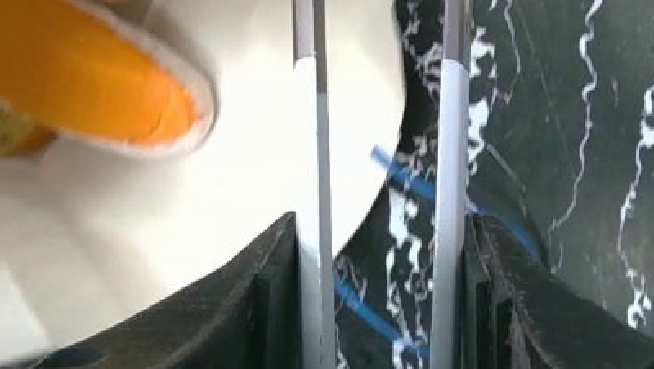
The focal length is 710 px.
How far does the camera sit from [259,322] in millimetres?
101

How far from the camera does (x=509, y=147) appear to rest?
0.356 m

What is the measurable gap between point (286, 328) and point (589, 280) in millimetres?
263

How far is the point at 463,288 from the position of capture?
0.129 m

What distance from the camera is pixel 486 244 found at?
11.8cm

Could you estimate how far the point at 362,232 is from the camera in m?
0.408

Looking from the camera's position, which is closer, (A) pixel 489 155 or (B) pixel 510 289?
(B) pixel 510 289

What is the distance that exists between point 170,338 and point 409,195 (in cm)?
31.2

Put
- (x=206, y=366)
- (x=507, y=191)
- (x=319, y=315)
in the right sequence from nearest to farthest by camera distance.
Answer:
(x=206, y=366) → (x=319, y=315) → (x=507, y=191)

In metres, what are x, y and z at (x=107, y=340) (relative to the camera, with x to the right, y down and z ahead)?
(-0.025, 0.018, 0.086)

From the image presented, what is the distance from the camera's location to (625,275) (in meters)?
0.336

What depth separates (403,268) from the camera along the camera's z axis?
39.9cm

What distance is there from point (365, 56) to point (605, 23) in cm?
11.6

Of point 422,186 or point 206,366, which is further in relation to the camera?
point 422,186

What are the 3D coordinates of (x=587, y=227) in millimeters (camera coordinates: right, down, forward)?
(130, 22, 342)

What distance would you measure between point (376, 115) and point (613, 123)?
0.116 m

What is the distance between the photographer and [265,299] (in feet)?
0.345
